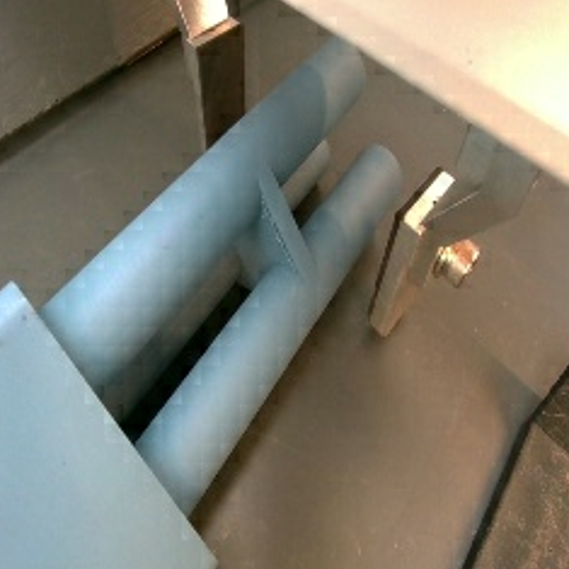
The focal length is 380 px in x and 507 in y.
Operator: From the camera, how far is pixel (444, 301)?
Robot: 14.5 cm.
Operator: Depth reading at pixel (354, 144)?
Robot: 17.8 cm.
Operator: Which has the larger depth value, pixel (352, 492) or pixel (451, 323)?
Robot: Pixel (451, 323).
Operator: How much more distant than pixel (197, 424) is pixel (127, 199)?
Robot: 6.9 cm.
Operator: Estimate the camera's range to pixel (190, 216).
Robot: 8.9 cm.
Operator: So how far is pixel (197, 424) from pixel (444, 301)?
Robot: 10.0 cm.
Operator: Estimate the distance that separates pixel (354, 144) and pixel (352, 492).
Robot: 11.6 cm.
